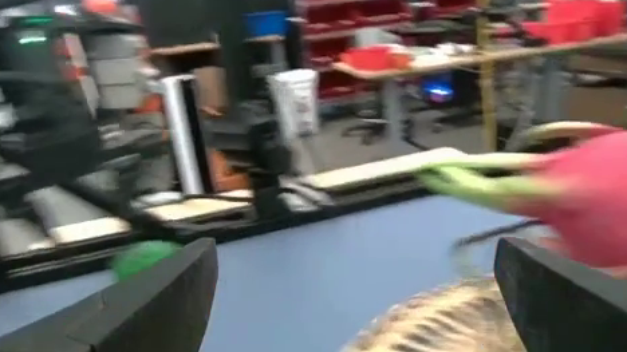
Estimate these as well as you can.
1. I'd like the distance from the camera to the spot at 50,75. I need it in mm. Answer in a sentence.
The spot at 50,75 sits 342 mm from the camera.
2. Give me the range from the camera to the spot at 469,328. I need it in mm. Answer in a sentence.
As far as I can tell, the spot at 469,328 is 370 mm from the camera.
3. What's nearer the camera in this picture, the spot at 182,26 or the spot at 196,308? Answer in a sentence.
Checking the spot at 182,26 against the spot at 196,308, the one with less depth is the spot at 196,308.
